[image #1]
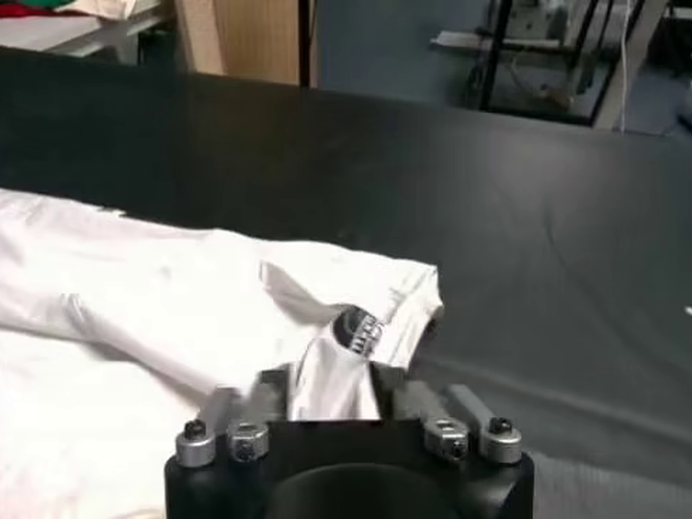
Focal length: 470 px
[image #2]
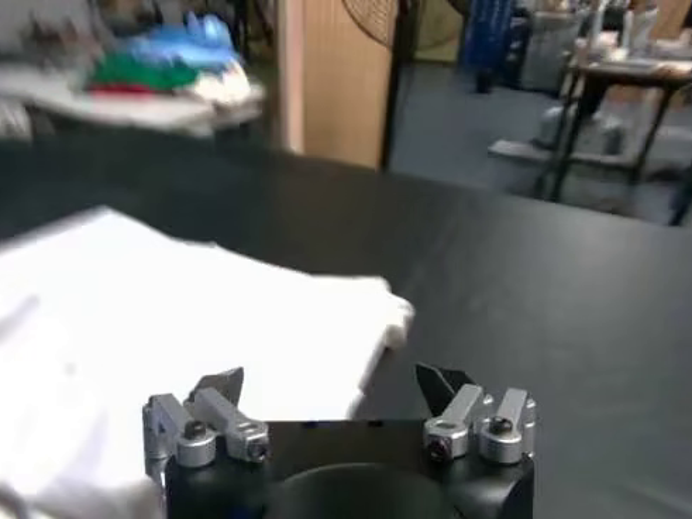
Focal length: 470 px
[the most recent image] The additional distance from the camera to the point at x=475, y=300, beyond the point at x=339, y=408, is 11.9 centimetres.
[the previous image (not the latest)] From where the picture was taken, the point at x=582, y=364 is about 28.9 centimetres away.
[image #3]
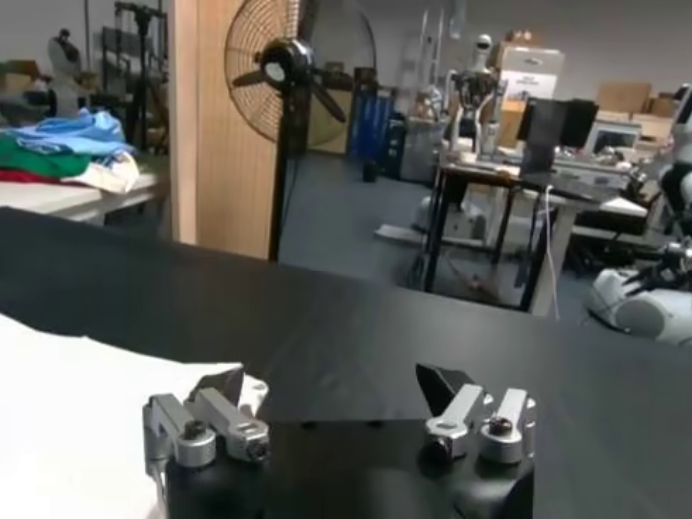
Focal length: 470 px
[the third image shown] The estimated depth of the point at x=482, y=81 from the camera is 379.6 centimetres.
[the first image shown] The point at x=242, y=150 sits 47.2 centimetres from the camera.
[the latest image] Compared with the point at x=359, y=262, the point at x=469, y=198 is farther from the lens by 95.1 centimetres.
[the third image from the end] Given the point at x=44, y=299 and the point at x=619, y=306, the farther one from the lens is the point at x=619, y=306.
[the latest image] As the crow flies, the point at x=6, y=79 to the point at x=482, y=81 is 381.0 centimetres.
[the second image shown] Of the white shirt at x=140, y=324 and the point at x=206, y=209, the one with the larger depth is the point at x=206, y=209.
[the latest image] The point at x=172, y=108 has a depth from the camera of 105.3 centimetres.
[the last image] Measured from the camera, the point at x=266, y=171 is 198.8 centimetres away.
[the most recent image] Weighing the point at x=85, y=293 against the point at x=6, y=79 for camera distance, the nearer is the point at x=85, y=293.
